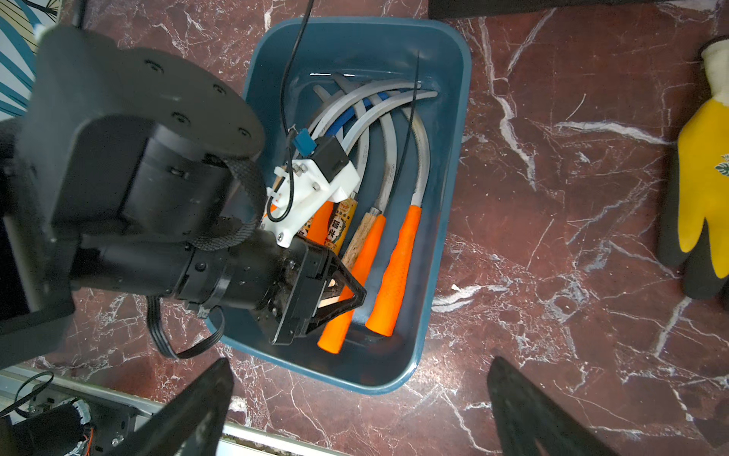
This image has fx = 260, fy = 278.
[INFO] point 414,233 depth from viewpoint (centimeters): 31
[INFO] point 583,347 distance from viewpoint (centimeters): 27
[INFO] point 297,168/point 203,135 closer to camera: point 203,135
[INFO] range point 583,347 to point 166,30 (centimeters): 73
[INFO] point 297,168 distance from point 203,135 (centimeters): 10
[INFO] less depth (point 138,108 vs point 166,30): point 138,108
[INFO] point 414,233 ↔ point 138,108 distance (centimeters): 26
[INFO] estimated depth of point 71,92 (centimeters): 8
